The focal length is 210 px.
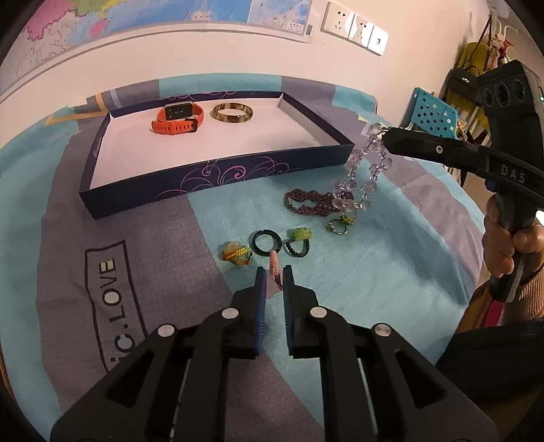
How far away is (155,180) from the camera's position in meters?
0.146

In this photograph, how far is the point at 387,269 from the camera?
6.52 inches

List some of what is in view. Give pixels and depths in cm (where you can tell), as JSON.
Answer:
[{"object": "clear crystal bead bracelet", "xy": [364, 177]}, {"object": "navy tray", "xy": [204, 184], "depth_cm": 17.7}, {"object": "gold bangle", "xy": [233, 113]}, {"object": "dark green ring", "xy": [268, 241]}, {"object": "green-topped band", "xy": [299, 240]}, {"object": "small ring", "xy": [338, 226]}]

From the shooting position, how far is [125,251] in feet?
0.419

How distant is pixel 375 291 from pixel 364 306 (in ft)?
0.060

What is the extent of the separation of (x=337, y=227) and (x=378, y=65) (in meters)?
0.625

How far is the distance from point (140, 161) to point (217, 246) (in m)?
0.138

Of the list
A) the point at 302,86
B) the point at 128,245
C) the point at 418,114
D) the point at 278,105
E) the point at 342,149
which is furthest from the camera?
the point at 418,114

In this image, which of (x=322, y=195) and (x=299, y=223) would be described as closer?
(x=299, y=223)

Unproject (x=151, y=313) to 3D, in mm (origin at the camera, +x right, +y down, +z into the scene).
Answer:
(-78, 60, 107)

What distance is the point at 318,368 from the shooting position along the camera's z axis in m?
0.106

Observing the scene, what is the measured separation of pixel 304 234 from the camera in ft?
0.541

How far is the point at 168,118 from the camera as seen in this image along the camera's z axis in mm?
249

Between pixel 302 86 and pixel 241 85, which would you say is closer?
pixel 241 85

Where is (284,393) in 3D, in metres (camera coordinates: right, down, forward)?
(0.006, 0.104, 0.092)

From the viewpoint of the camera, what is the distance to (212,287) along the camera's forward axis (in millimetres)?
130

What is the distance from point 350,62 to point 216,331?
63.4 centimetres

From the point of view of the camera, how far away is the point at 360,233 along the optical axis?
0.187 metres
